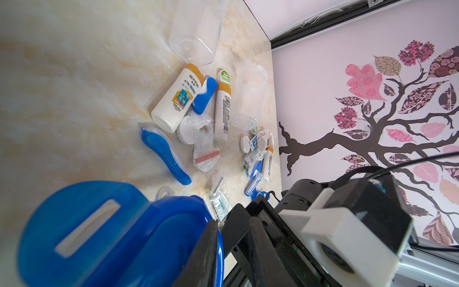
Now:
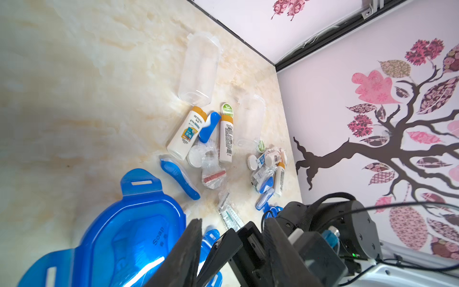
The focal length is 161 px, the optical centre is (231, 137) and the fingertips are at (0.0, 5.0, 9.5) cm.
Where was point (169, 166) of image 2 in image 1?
[154, 139]
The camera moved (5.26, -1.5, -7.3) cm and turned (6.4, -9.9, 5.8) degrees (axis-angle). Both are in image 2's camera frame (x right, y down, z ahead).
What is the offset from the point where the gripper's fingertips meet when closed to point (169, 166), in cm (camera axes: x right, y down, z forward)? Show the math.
In image 1: (154, 139)
Lens distortion: small
Without the rotation = (154, 139) rotated by (-6.4, 9.9, -5.8) degrees = (187, 162)
Disparity in x = 187 - 169 = 18 px
Pixels from centre = 187 - 231 = -44 px
Depth = (focal length * move right - pixels from centre * move ahead) / disparity = (161 * 5.26 - (-44) * (-7.3)) / 18 = (846.86 - 321.2) / 18 = 525.66 / 18 = 29.2 cm
Right of the camera ~ -11.2 cm
Down from the camera ~ 4.9 cm
From the fingertips = (right, down, depth) - fingertips = (-11.2, 4.9, 29.2) - (0.0, 5.0, 9.5) = (-11.2, -0.1, 19.7) cm
Between the fingers? no
